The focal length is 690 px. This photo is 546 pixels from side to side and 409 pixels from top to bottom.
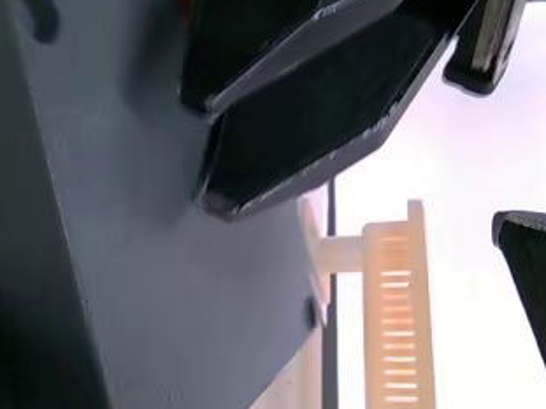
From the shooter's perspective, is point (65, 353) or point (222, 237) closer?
point (65, 353)

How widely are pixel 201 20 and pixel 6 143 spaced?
3.0 cm

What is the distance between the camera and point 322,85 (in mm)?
119

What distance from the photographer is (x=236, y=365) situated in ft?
0.38

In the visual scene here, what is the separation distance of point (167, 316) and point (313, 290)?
0.07 meters

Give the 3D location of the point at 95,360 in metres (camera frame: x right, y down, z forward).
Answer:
(-0.021, 0.019, 0.078)

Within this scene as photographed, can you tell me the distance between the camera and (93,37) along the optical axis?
0.278 ft

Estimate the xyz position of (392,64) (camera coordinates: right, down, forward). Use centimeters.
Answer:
(2.1, -2.5, 12.5)

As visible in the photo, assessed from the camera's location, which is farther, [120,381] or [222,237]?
[222,237]

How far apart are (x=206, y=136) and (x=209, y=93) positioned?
2.5cm

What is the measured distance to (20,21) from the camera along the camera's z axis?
0.244ft

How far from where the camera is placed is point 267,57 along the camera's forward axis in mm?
86

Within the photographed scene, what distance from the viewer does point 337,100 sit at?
0.389 feet

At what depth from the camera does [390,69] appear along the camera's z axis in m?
0.12

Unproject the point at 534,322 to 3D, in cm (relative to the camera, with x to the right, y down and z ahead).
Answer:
(3.5, 1.6, 9.8)

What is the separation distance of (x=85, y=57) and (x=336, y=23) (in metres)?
0.03

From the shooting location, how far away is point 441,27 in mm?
133

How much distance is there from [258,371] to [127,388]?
45mm

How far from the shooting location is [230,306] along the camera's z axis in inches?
4.56

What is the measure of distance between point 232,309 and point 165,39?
0.152 feet
